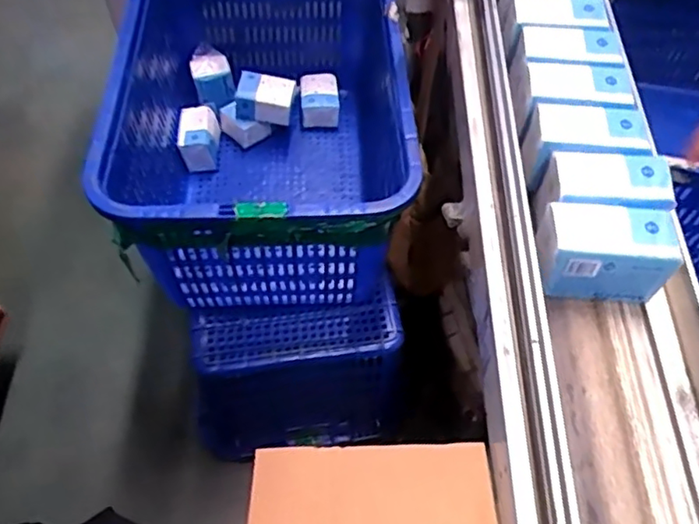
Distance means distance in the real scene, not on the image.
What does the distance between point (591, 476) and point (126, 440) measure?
1.15m

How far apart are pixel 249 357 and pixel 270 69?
2.308 feet

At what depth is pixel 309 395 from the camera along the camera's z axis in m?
1.35

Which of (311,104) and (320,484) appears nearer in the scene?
(320,484)

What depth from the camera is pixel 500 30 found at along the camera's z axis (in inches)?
34.39

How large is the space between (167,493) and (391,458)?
34.14 inches

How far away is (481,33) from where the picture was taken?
89.7 centimetres

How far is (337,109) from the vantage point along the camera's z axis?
1.44 meters

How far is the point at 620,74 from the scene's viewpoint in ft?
2.38

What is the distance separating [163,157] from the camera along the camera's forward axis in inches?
48.91

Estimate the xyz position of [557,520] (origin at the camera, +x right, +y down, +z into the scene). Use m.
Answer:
(0.169, 0.210, 0.506)

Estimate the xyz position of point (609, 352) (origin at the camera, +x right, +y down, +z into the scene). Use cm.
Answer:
(26.2, 9.1, 62.3)

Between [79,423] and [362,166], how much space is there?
35.13 inches

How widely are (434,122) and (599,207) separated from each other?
50.0 cm

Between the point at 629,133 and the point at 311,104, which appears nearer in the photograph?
the point at 629,133

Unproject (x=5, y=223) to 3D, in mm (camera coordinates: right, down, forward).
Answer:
(-946, -106, 1715)

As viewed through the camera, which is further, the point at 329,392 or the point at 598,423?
the point at 329,392

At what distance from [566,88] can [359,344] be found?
633 millimetres

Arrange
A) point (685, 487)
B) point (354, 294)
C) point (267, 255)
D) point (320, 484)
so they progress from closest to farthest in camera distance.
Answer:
1. point (685, 487)
2. point (320, 484)
3. point (267, 255)
4. point (354, 294)

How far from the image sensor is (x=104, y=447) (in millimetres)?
1421

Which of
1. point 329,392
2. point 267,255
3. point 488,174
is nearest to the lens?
point 488,174

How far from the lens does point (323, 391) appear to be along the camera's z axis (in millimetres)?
1352

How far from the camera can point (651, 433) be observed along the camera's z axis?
579 millimetres
